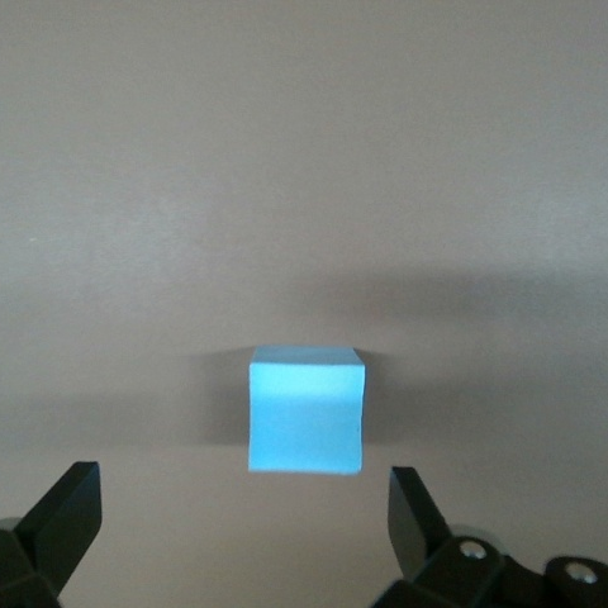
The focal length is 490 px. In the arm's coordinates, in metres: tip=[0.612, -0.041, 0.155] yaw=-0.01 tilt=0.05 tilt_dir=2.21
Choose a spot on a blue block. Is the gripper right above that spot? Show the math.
Blue block: at (305, 409)
Spot straight below the gripper: (262, 422)
Offset right in the image ≈ 0.022 m
Offset up in the image ≈ 0.005 m
Image right, in the arm's axes = (cos(yaw), sin(yaw)) = (cos(-0.01), sin(-0.01)) = (1.000, -0.010)
Image up, in the arm's axes = (-sin(yaw), cos(yaw)) = (0.010, 1.000)
Move = offset right × image right + offset up × image up = 0.022 × (1.000, -0.010) + 0.005 × (0.010, 1.000) = (0.022, 0.005) m
New position = tip + move = (0.612, -0.041) + (0.022, 0.005) = (0.634, -0.036) m
Distance to move = √(0.022² + 0.005²) = 0.023 m
Lined up (within 0.02 m)? 0.023 ≥ 0.02, so no
